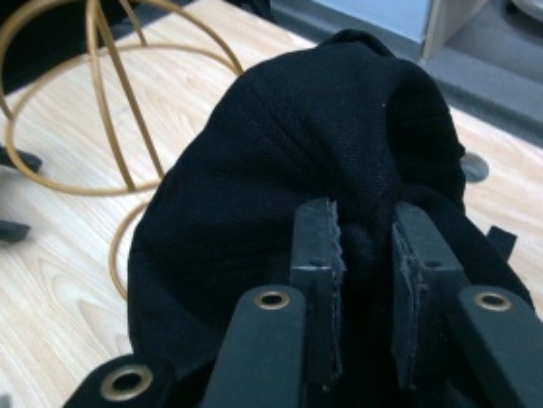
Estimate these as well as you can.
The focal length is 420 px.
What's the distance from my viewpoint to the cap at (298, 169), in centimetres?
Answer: 11.7
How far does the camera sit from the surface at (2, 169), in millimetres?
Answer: 532
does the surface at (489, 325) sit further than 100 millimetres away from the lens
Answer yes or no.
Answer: no
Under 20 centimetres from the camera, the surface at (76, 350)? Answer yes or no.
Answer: no
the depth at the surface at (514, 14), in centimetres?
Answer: 173.5
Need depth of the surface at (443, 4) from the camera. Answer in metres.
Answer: 1.434
